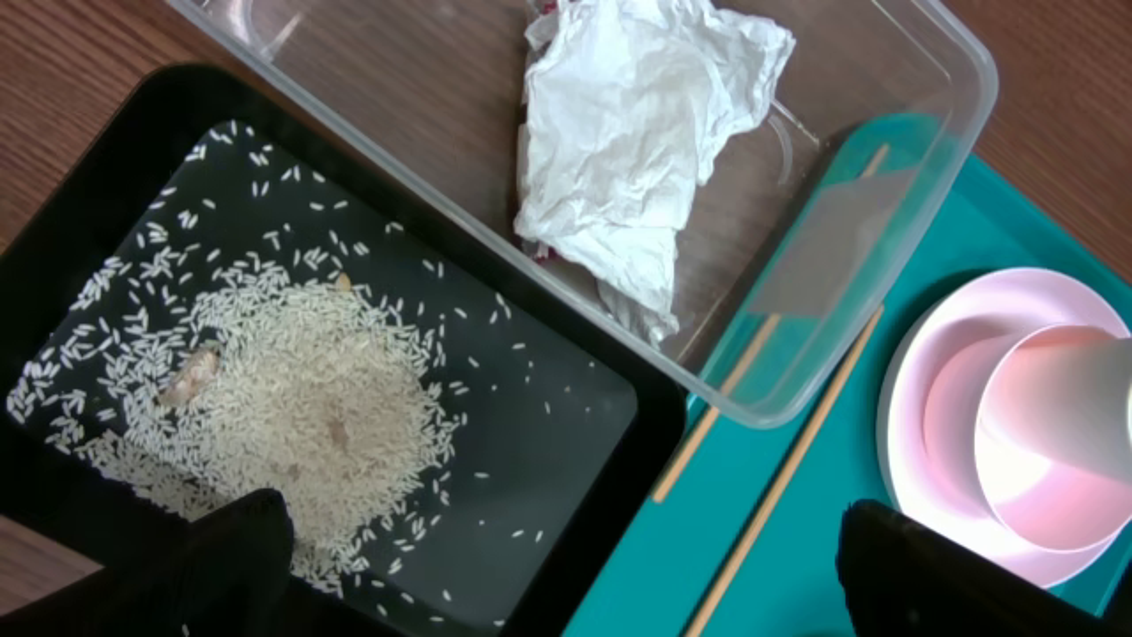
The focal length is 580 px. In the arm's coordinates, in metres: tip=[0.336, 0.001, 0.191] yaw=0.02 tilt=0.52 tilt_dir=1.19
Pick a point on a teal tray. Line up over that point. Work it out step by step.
Teal tray: at (993, 232)
Spot straight below the gripper: (479, 394)
Error right in the image ≈ 0.307 m
Error up in the image ≈ 0.095 m
Image right, in the arm's axes = (cos(yaw), sin(yaw)) = (cos(0.02), sin(0.02)) = (1.000, 0.020)
Image up, in the arm's axes = (-sin(yaw), cos(yaw)) = (-0.020, 1.000)
Move = error right · image right + error up · image up = 0.307 · (1.000, 0.020) + 0.095 · (-0.020, 1.000) = (0.305, 0.101) m
Target = tip + move = (0.336, 0.001) + (0.305, 0.101) = (0.641, 0.102) m
Distance to move = √(0.305² + 0.101²) = 0.321 m
Lined up before moving (within 0.02 m)? 0.321 ≥ 0.02, so no
